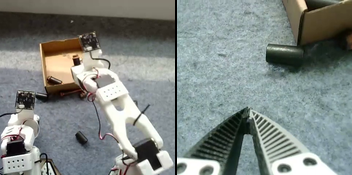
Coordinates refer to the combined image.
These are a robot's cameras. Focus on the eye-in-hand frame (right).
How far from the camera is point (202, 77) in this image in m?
0.173

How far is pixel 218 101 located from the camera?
6.45 inches

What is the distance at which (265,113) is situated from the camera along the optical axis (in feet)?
0.506

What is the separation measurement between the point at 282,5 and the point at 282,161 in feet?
0.541

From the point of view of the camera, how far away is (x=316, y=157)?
0.258ft

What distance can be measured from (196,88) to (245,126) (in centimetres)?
8.2

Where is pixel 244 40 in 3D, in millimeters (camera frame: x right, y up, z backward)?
(-22, 52, -178)

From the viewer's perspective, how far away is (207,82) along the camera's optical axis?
171 millimetres

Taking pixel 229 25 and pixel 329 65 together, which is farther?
pixel 229 25

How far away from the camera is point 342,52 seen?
0.523 feet

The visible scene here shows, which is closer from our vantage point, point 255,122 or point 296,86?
point 255,122

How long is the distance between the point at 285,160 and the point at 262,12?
15.9cm

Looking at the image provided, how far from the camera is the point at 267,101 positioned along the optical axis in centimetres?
15.7

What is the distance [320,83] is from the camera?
154mm

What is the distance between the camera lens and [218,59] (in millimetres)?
176

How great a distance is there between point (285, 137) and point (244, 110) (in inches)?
1.76

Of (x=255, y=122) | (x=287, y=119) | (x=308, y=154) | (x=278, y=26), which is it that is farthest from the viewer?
(x=278, y=26)

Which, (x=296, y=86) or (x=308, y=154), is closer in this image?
(x=308, y=154)

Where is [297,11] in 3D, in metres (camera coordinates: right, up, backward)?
(0.026, 0.060, -0.131)

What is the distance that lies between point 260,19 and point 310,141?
135 millimetres

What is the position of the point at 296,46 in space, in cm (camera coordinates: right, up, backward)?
(3.0, 3.8, -15.3)

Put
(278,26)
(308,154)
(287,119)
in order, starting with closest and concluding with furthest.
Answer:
(308,154) < (287,119) < (278,26)

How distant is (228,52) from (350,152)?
14.6cm
